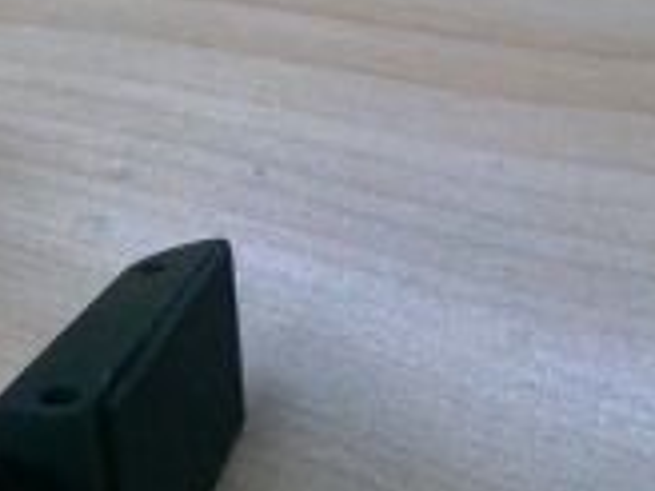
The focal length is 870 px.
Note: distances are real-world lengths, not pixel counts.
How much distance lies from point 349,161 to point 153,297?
4.9 cm

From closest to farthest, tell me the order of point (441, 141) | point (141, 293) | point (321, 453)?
point (141, 293)
point (321, 453)
point (441, 141)

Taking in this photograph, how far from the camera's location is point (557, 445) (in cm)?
9.9

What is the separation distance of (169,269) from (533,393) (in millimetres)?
46

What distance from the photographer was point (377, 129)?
0.412ft

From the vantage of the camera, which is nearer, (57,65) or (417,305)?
(417,305)

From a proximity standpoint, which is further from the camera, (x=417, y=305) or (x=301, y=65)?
(x=301, y=65)

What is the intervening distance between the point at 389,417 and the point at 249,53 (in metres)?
0.062

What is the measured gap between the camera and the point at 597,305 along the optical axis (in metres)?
0.107

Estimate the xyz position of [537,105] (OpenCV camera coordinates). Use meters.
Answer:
(0.031, -0.020, 0.124)

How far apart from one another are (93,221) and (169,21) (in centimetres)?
3.7

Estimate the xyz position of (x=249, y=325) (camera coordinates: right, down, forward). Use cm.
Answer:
(-0.9, 1.0, 11.3)

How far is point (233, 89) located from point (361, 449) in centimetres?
5.8

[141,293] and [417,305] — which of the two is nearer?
[141,293]

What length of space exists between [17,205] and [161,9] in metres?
0.039

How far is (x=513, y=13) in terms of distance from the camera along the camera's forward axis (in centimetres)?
13.4

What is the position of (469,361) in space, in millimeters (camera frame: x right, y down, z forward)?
(18, 14, 106)

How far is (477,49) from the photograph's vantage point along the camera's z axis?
13.1 cm

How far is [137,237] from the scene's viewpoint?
0.121 metres

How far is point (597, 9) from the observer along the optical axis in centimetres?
13.2

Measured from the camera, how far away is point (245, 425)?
107 millimetres

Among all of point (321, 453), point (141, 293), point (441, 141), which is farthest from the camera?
point (441, 141)

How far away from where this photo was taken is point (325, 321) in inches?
4.38
